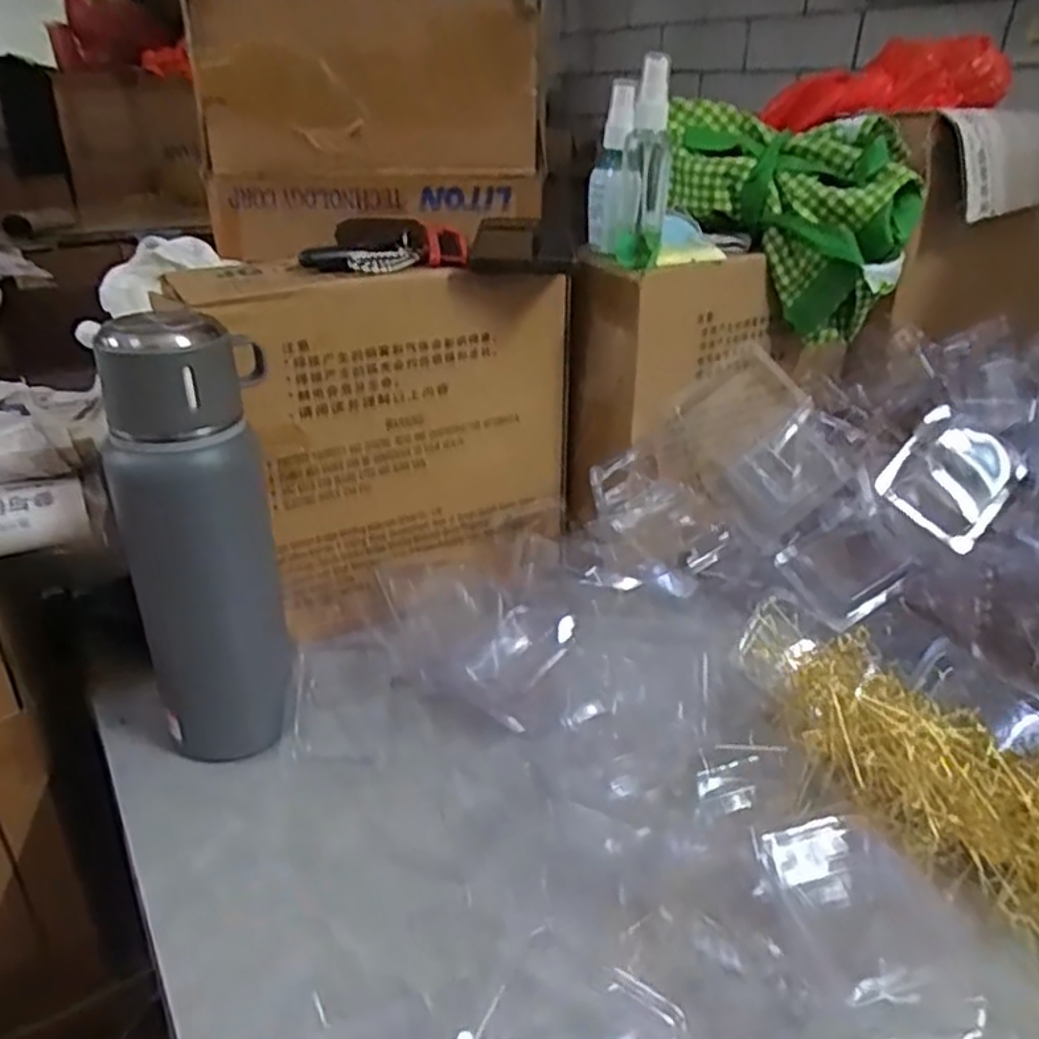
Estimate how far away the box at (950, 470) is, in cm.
56.3
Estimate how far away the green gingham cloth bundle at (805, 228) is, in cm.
64.2
